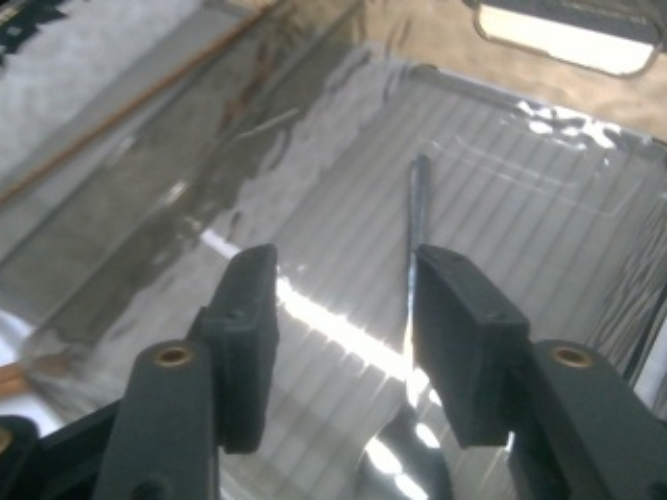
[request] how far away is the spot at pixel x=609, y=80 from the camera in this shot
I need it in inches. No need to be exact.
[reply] approximately 9 inches
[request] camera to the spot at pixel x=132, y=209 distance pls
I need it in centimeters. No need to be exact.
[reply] approximately 20 centimeters
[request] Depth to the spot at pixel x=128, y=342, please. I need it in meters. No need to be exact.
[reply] approximately 0.21 meters
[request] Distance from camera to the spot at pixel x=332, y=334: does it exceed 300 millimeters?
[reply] no
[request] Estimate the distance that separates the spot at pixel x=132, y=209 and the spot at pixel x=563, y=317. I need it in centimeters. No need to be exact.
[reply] approximately 20 centimeters
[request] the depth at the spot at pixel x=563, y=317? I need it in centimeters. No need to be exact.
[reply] approximately 20 centimeters
